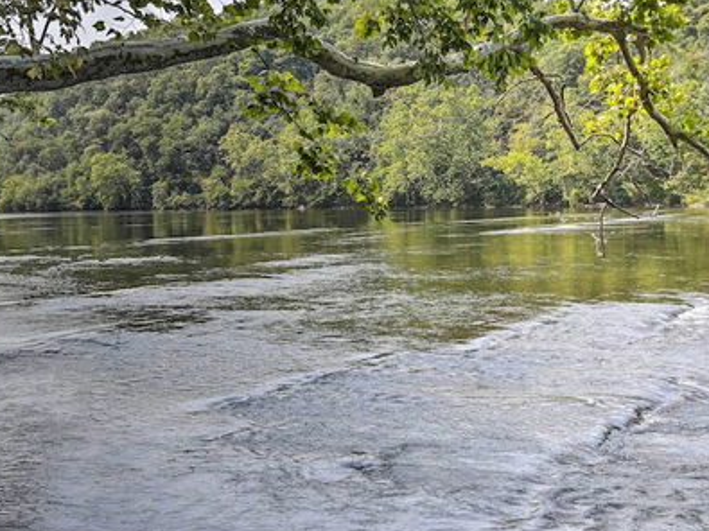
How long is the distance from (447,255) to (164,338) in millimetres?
19804

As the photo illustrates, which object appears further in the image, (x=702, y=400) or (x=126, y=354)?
(x=126, y=354)

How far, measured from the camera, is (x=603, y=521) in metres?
8.08

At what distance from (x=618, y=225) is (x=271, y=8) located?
163 ft

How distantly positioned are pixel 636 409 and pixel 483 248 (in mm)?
27159

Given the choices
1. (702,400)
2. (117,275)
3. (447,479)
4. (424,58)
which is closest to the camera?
(424,58)

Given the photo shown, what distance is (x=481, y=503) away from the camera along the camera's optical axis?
857 centimetres

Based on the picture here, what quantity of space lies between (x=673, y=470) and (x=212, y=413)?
6.17 meters

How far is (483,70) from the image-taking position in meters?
5.38

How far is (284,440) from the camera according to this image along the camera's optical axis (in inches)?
422

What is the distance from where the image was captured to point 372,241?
45834mm

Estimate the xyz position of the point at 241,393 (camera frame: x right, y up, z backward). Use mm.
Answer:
(-1853, -2084, -13147)

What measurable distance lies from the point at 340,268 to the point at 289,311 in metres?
10.4

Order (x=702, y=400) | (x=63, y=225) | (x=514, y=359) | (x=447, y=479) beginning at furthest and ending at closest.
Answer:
(x=63, y=225)
(x=514, y=359)
(x=702, y=400)
(x=447, y=479)

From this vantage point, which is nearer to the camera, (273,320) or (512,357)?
(512,357)

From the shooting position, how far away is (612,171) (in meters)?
6.30

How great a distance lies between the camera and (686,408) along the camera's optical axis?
39.9ft

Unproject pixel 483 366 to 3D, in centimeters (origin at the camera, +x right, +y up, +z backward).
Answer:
(229, -181, -1489)

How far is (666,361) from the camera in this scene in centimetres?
1520

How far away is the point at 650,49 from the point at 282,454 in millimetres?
6325

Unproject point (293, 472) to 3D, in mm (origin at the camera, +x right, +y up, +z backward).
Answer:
(-722, -2403, -9472)

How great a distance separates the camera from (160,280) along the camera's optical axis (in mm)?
28542
